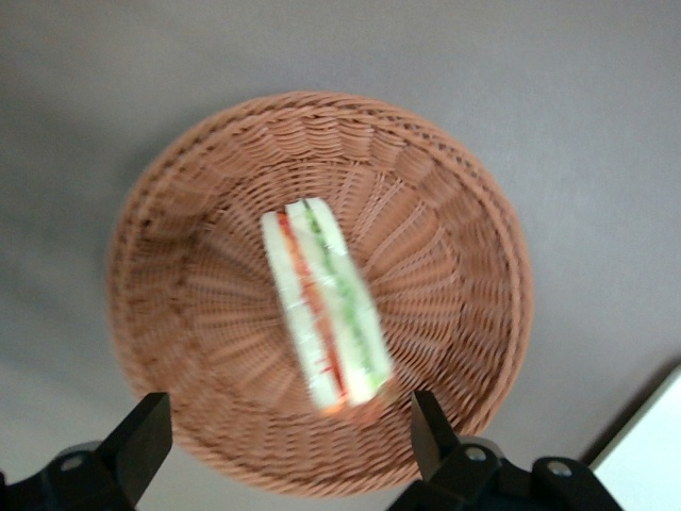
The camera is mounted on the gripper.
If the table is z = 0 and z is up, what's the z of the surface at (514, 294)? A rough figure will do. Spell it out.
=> Five centimetres.
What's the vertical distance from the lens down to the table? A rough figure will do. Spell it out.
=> Thirty-one centimetres.
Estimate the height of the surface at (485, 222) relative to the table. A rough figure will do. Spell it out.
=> Five centimetres.
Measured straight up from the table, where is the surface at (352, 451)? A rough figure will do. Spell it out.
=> Four centimetres.
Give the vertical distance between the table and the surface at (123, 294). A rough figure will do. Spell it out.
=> Five centimetres.
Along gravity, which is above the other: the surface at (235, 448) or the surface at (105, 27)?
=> The surface at (235, 448).
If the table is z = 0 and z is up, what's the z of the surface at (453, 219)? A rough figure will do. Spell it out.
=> Two centimetres.
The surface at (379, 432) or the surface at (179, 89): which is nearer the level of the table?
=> The surface at (179, 89).
